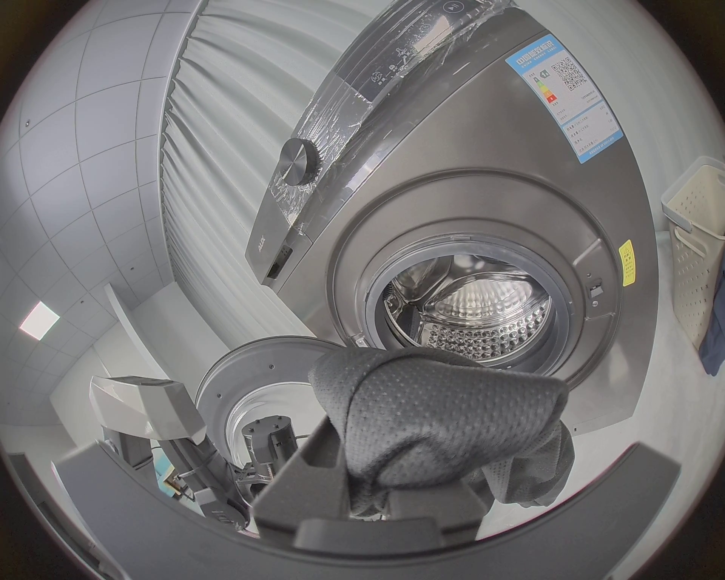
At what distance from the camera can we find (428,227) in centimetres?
21.6

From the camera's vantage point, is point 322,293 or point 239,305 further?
point 239,305

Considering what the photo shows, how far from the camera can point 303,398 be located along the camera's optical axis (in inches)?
13.51

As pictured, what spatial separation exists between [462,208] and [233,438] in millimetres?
544

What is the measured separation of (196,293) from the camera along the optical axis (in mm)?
2704

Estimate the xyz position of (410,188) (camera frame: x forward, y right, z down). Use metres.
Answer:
(0.193, 0.051, -0.108)

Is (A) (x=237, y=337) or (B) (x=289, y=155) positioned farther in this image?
(A) (x=237, y=337)

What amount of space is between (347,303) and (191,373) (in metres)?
4.17

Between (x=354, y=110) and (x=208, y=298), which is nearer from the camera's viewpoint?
(x=354, y=110)

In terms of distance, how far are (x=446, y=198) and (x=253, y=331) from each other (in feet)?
7.82

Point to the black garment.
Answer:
(437,422)

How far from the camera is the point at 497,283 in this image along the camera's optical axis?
482 mm

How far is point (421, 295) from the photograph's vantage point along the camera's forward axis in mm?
630

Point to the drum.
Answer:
[467,303]

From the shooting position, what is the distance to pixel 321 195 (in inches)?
9.20

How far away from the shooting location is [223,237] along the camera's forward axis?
4.422 ft

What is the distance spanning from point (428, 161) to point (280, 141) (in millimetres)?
919

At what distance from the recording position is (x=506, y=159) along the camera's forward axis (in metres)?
0.13

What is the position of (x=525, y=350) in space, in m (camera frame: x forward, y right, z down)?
(0.294, 0.304, 0.113)
